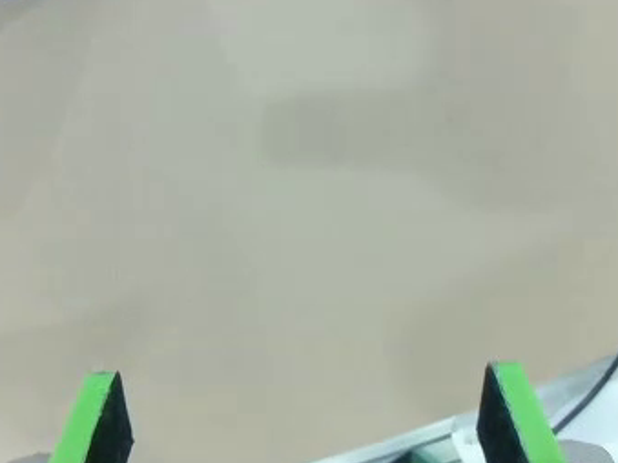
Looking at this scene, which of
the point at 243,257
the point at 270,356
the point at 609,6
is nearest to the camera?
the point at 609,6

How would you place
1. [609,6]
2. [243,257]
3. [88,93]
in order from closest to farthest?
1. [609,6]
2. [88,93]
3. [243,257]

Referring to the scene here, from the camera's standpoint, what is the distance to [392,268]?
313 mm

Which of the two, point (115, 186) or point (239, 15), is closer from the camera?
point (239, 15)

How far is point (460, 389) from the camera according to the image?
1.105 ft

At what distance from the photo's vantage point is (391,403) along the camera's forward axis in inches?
13.53

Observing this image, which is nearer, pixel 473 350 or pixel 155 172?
pixel 155 172

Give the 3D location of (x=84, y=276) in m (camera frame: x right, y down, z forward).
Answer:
(-0.115, 0.024, 0.329)

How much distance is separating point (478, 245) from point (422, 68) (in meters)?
0.087

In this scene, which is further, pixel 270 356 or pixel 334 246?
pixel 270 356

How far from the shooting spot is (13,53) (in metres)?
0.285

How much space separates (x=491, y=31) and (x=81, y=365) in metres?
0.273

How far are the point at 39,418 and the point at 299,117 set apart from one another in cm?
24.4

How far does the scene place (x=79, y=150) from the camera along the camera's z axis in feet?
0.991

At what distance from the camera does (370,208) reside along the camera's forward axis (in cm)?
30.2

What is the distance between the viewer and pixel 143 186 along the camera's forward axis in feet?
1.005

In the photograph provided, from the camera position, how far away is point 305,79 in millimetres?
281

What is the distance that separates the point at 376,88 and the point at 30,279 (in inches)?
8.08

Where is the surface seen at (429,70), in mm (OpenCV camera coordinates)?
(52, -69, 275)

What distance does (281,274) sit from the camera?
1.044ft

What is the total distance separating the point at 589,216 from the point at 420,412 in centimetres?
13.6

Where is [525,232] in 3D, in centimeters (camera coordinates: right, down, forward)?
(10.2, 0.1, 30.0)

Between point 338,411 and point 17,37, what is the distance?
0.822 feet
